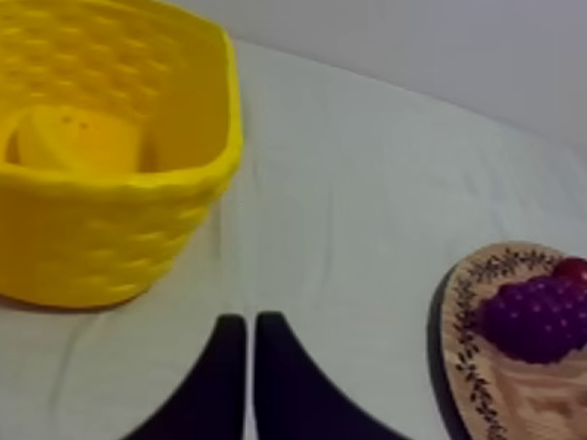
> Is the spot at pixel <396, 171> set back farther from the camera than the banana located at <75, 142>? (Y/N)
Y
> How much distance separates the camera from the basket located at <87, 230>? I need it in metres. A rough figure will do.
about 0.26 metres
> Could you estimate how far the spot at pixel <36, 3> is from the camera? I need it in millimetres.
about 373 millimetres
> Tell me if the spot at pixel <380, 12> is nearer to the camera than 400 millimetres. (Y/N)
N
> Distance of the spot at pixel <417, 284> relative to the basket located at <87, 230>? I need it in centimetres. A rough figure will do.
about 29 centimetres
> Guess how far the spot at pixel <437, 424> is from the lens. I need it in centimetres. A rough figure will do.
about 36 centimetres
